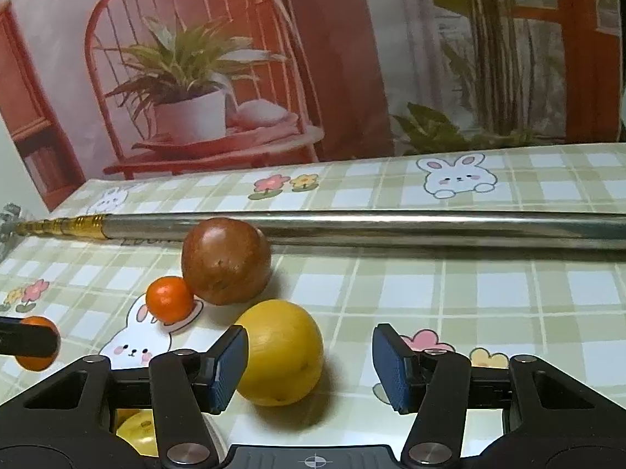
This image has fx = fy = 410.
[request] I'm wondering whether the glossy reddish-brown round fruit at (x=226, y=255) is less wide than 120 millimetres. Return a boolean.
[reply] true
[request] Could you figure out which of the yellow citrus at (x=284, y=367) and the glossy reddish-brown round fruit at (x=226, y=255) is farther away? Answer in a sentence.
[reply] Between the yellow citrus at (x=284, y=367) and the glossy reddish-brown round fruit at (x=226, y=255), the one lying at greater depth is the glossy reddish-brown round fruit.
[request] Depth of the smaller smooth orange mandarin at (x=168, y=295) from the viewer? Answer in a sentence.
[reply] The camera is separated from the smaller smooth orange mandarin at (x=168, y=295) by 28.7 centimetres.
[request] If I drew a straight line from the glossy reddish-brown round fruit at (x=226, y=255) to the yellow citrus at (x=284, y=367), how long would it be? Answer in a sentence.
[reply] The Euclidean distance from the glossy reddish-brown round fruit at (x=226, y=255) to the yellow citrus at (x=284, y=367) measures 10.3 centimetres.
